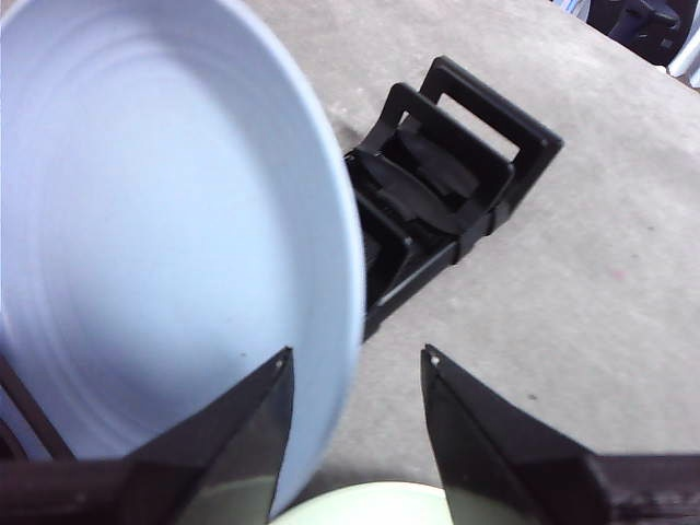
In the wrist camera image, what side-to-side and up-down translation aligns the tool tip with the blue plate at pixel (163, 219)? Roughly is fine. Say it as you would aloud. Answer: Three inches left; one inch up
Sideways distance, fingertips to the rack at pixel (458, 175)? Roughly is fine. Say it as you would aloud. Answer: Three inches right
